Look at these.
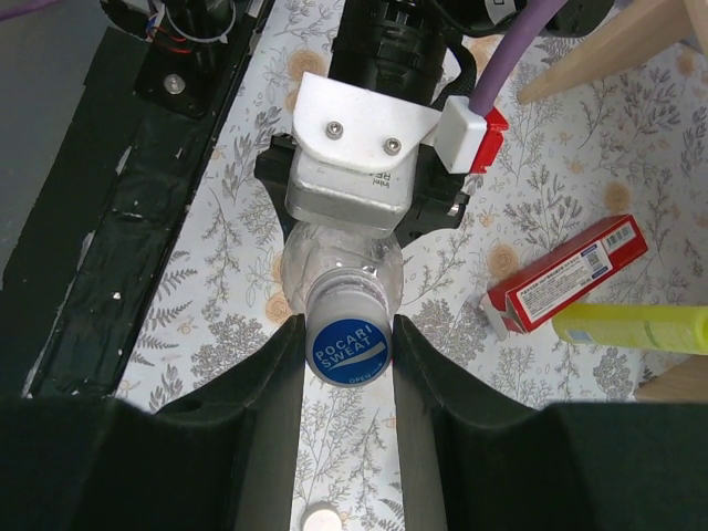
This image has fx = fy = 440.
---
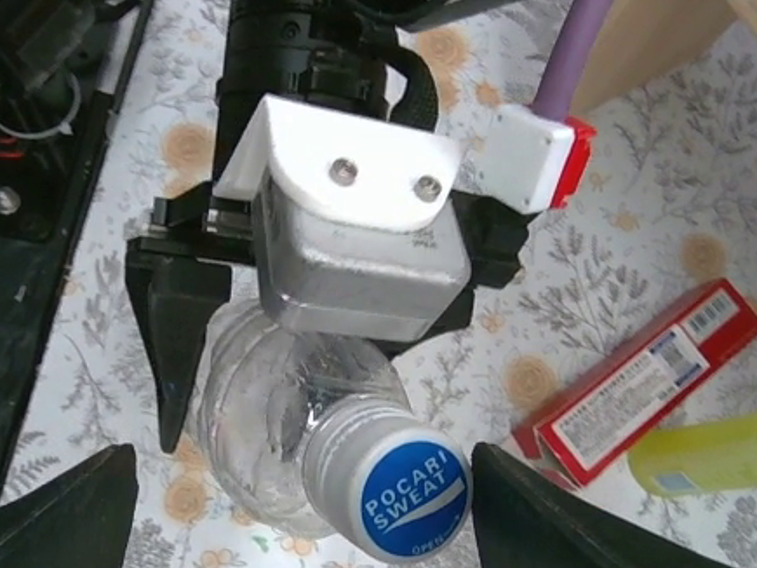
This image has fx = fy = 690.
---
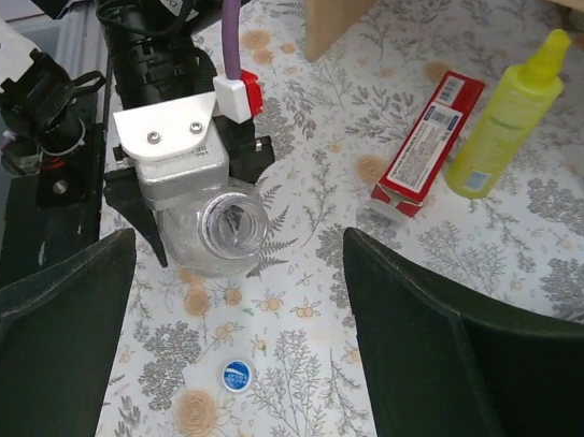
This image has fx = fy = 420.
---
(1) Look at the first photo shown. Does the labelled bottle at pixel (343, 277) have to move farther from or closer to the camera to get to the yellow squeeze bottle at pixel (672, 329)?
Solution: farther
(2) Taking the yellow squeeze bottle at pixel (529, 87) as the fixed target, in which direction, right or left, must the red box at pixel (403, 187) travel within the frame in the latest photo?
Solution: right
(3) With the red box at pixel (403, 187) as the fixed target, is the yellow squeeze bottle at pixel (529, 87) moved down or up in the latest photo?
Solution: down
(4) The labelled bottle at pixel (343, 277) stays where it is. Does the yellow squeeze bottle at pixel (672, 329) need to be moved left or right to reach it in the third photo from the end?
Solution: left
